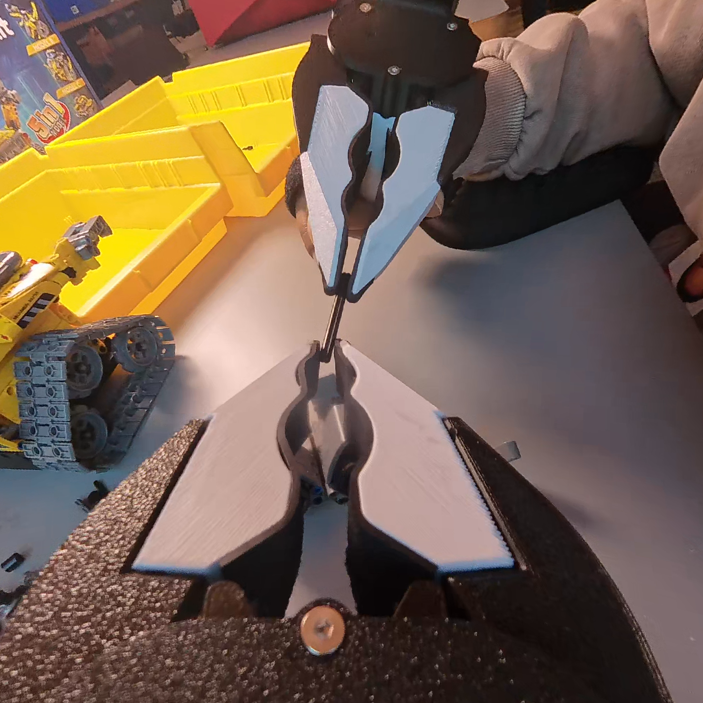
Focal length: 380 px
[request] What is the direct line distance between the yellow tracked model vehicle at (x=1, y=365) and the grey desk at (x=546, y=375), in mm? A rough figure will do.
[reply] 320mm
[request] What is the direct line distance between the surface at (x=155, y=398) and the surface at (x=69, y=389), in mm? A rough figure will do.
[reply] 61mm
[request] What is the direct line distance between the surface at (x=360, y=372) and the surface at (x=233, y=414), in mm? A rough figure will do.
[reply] 39mm
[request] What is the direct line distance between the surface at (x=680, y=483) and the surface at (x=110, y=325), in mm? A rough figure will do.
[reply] 330mm
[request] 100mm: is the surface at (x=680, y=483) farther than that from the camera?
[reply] yes
